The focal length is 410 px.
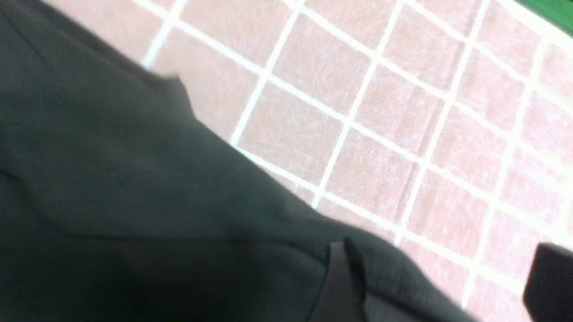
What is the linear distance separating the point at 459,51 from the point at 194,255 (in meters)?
0.177

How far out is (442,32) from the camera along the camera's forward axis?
22.4 cm

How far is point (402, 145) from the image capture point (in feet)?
0.688

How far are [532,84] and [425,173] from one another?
0.092m

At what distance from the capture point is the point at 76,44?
170 millimetres

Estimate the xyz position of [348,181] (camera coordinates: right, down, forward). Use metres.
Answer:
(0.027, 0.007, 0.199)

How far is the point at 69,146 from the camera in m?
0.172

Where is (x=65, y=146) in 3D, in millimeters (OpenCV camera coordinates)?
(-96, -9, 171)

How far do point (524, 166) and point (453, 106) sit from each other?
55mm

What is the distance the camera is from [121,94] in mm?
174

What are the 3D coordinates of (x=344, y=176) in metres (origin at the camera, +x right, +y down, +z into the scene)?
(0.025, 0.004, 0.199)

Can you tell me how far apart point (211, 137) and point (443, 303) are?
0.457 feet

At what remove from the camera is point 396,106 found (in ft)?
0.692

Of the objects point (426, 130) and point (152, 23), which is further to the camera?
point (426, 130)

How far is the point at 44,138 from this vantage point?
6.65 inches

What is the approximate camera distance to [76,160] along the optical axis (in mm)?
172

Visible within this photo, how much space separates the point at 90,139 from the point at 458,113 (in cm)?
18.3

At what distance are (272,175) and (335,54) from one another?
0.228 feet

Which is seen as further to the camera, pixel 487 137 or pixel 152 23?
pixel 487 137

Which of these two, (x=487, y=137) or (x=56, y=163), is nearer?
(x=56, y=163)

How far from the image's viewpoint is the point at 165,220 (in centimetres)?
17.9
